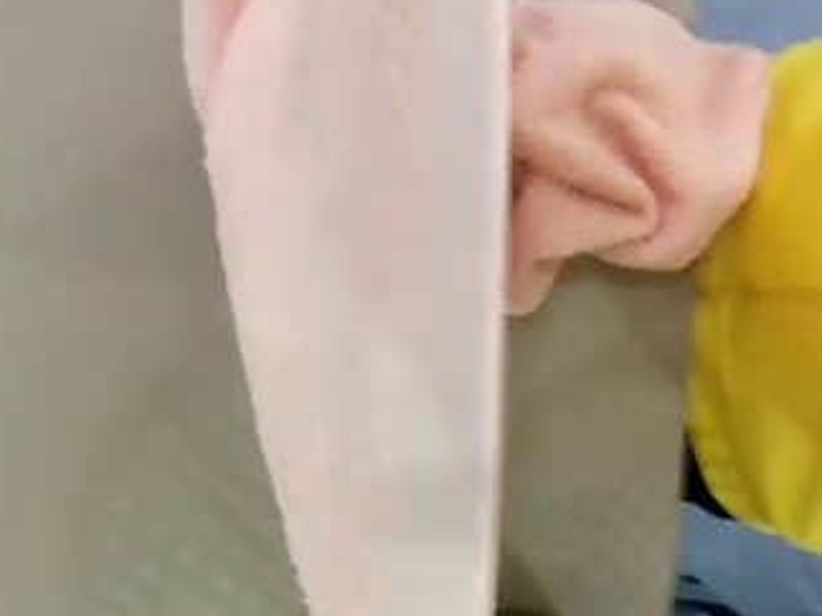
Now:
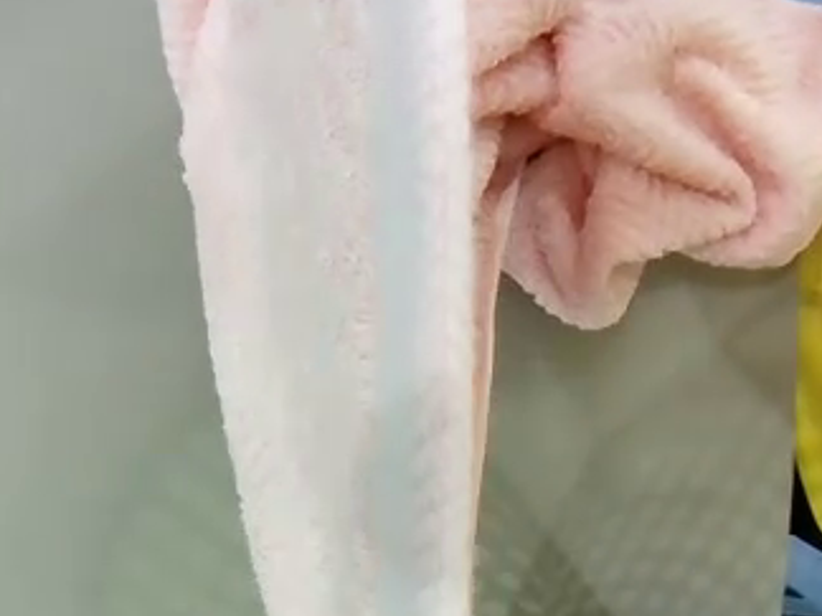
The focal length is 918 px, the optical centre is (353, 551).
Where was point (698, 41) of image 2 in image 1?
[617, 77]
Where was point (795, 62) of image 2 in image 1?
[699, 95]
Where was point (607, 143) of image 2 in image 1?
[533, 159]
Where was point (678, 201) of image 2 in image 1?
[592, 210]
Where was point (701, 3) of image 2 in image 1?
[622, 46]
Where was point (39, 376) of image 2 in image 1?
[45, 334]
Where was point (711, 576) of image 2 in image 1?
[613, 531]
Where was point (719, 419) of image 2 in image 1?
[622, 395]
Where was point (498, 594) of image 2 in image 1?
hidden
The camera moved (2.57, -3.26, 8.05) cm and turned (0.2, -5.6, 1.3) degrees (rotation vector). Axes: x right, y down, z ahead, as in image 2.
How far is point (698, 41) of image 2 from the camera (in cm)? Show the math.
Match in image 1: (617, 77)
Lens distortion: too large to triangulate
Depth: about 36.5 cm
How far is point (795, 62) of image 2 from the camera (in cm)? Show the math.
Match in image 1: (699, 95)
Lens distortion: too large to triangulate
Depth: about 38.9 cm
